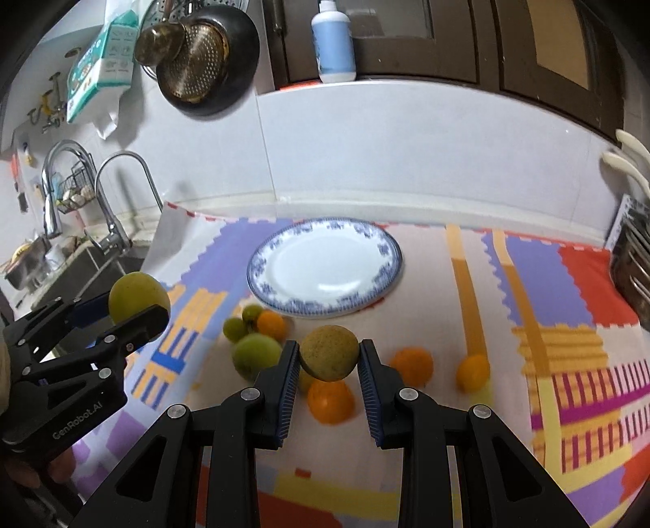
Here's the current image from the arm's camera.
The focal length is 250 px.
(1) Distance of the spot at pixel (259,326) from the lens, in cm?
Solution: 25.9 cm
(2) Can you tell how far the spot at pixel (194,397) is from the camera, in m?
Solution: 0.216 m
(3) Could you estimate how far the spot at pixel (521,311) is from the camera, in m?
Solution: 0.251 m
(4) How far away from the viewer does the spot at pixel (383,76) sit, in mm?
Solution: 309 mm
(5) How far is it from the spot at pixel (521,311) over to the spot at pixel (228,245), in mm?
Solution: 478 mm
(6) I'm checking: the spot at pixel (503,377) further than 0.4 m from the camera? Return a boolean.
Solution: False
